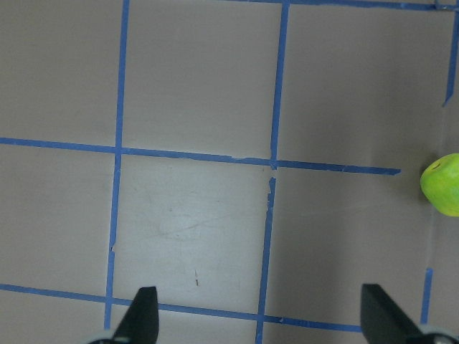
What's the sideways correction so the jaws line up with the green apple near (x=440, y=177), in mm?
253 mm right
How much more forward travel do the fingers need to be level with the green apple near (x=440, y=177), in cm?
27.0 cm
